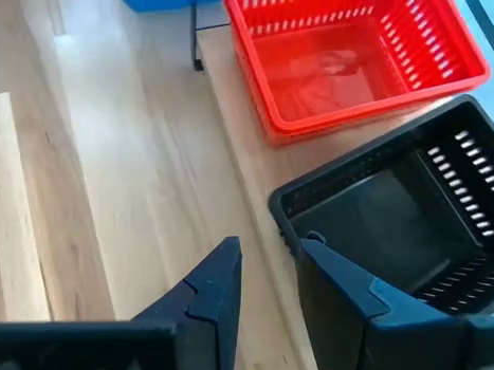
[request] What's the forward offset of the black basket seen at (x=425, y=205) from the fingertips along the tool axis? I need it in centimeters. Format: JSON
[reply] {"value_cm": 15}
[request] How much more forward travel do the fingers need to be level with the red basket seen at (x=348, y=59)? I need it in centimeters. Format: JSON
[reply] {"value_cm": 24}
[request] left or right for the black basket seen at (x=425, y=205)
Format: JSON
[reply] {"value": "right"}
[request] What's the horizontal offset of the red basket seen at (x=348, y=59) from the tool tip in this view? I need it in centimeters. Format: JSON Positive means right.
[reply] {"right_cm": 9}
